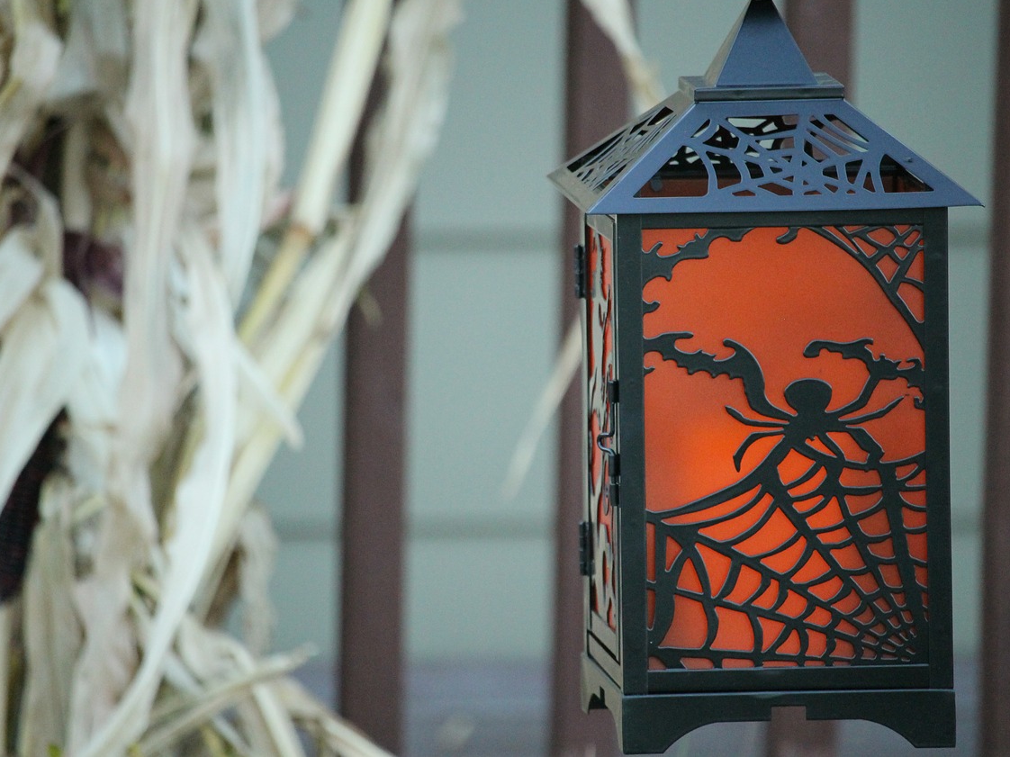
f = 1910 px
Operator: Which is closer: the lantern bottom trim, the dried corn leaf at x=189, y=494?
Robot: the lantern bottom trim
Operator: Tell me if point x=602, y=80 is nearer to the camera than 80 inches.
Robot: yes
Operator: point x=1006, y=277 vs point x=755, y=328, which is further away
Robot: point x=1006, y=277
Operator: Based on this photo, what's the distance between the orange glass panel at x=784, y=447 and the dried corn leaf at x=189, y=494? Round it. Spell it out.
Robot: twelve inches
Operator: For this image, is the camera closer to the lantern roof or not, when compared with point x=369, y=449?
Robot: yes
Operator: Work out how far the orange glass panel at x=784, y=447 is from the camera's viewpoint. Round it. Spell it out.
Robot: twenty-seven inches
